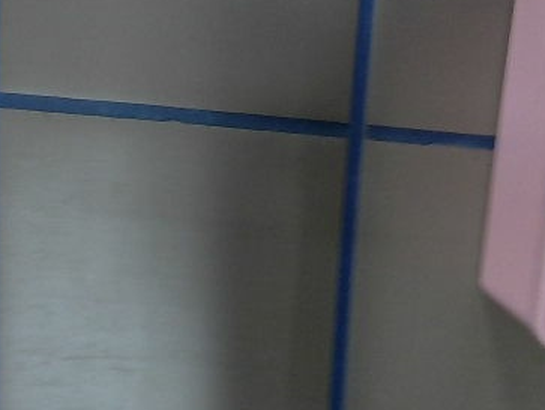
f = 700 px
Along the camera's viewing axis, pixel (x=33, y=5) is 43.6 centimetres out.
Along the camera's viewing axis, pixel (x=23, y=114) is 44.3 centimetres out.
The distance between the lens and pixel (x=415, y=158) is 46.8 centimetres.
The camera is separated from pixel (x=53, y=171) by 44.8 centimetres.
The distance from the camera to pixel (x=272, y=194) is 46.2 centimetres.
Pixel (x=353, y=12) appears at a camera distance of 45.4 centimetres.
